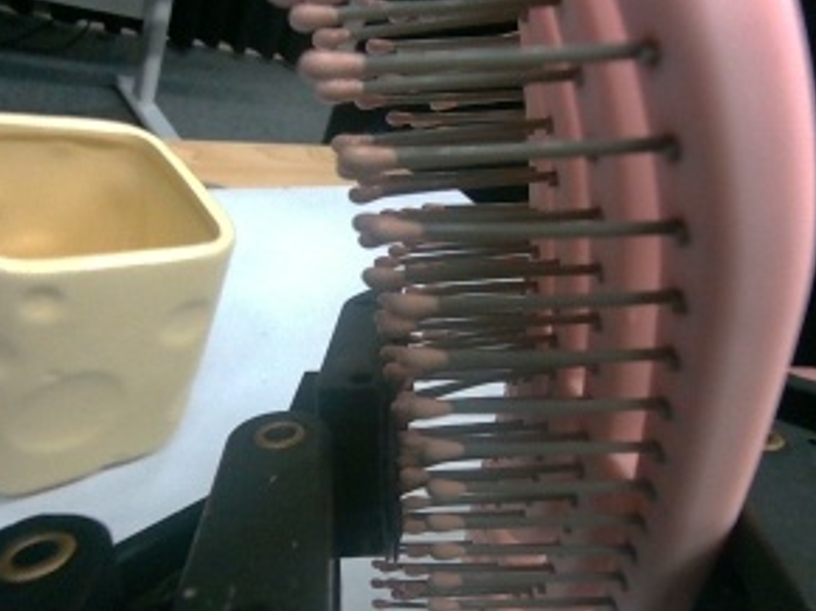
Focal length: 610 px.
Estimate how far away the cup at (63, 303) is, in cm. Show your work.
Real span ~ 13.1 cm
Endpoints: (63, 119), (63, 482)
Span in the image = 482 - 119 = 363 px
Distance from the camera = focal length * real span / span in the image = 610 * 13.1 / 363 = 22.0 cm
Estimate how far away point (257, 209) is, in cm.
43.5
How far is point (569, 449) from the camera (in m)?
0.07
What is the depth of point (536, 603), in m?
0.08
